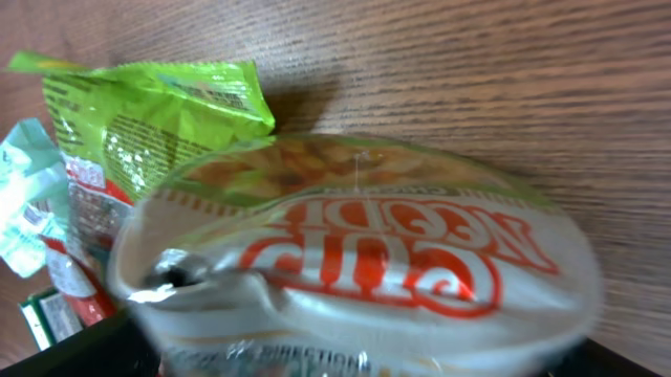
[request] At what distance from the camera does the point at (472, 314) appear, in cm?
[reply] Approximately 5.0 centimeters.
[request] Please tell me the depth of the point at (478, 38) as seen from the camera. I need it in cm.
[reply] About 10.5 centimeters from the camera.
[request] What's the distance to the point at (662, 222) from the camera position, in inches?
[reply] The point at (662, 222) sits about 3.7 inches away.
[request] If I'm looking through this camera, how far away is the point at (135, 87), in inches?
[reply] The depth is 5.5 inches.
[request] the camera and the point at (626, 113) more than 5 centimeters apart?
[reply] yes
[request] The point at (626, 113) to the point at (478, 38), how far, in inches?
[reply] 1.8 inches or so.
